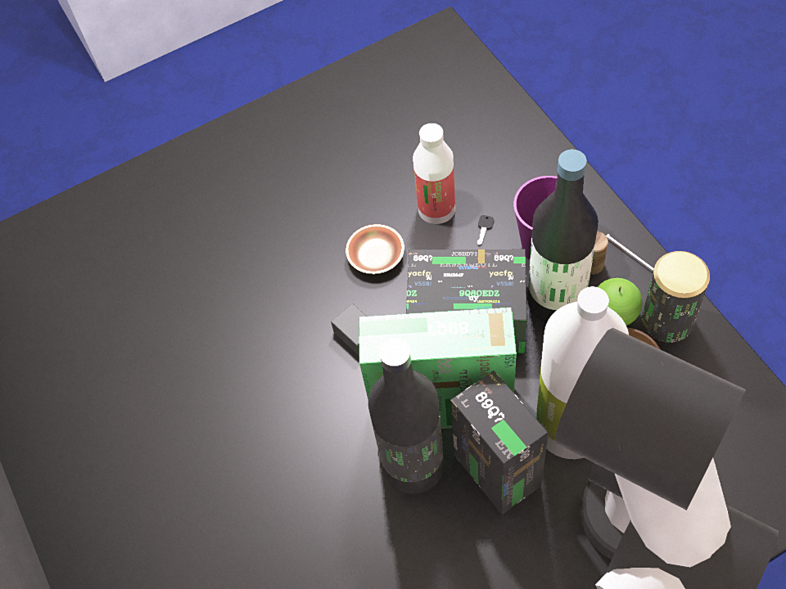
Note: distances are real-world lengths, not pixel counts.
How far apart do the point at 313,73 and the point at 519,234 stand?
0.46 m

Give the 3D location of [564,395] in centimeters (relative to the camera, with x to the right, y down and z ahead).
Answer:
(18.5, 10.9, 111.9)

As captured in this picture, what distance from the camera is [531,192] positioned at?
4.498 ft

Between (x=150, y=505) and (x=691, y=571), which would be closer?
(x=691, y=571)

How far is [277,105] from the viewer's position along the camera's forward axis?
5.212 ft

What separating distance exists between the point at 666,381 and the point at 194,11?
7.232 ft

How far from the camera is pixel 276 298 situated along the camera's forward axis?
1.41m

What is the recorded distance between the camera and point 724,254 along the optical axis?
225.8cm

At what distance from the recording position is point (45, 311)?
4.695ft

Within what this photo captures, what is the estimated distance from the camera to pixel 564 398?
1.13 meters

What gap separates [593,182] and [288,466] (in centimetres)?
58.6

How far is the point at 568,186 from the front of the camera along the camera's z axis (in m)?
1.14

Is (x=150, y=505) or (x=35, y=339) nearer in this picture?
(x=150, y=505)

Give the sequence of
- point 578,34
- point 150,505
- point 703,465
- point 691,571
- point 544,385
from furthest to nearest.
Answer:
point 578,34 > point 150,505 > point 544,385 > point 691,571 > point 703,465

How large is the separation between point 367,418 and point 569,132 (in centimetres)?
135.2

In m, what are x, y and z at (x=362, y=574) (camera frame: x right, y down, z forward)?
(-0.036, 0.328, 1.210)

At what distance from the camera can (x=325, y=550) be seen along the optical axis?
1228 millimetres

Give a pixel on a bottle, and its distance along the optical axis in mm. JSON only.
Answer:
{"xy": [434, 176], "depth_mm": 1359}
